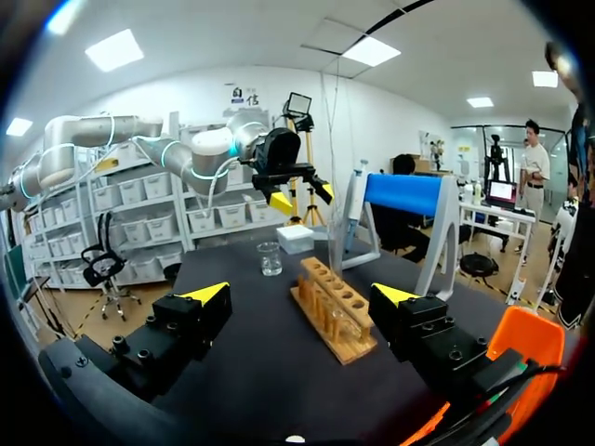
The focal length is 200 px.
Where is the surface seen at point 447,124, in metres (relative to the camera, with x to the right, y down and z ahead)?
(4.215, -2.682, 4.010)

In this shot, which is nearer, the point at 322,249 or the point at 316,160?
the point at 322,249

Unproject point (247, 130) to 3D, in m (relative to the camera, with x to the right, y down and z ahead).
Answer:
(-0.127, -0.204, 0.421)

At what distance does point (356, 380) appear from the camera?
0.667 feet

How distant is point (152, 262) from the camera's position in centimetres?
158.8

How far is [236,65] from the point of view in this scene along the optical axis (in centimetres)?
198.1

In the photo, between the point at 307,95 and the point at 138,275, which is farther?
the point at 307,95

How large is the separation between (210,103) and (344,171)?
215.4cm

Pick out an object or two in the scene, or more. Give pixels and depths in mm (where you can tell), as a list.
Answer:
- rack (337, 308)
- white tip box (295, 239): 674 mm
- pipette (353, 212): 453 mm
- beaker (271, 258)

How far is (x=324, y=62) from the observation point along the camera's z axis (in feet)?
7.093

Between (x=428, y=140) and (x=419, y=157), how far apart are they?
691 millimetres

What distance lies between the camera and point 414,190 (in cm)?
31.8

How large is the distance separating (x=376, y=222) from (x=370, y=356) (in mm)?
1643

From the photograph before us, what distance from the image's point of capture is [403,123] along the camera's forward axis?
3287 millimetres

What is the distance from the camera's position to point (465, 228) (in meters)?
1.156

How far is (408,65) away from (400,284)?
3.188 m

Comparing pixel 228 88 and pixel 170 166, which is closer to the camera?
pixel 170 166

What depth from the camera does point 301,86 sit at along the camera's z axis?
2.406 metres
